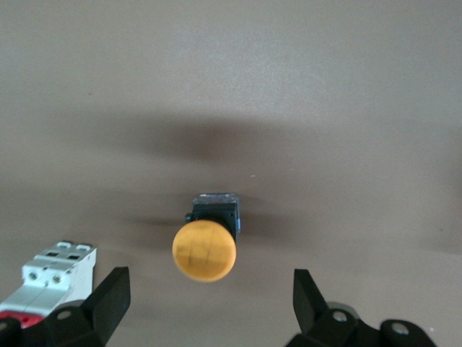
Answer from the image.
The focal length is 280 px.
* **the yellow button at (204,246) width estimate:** 3.8 centimetres
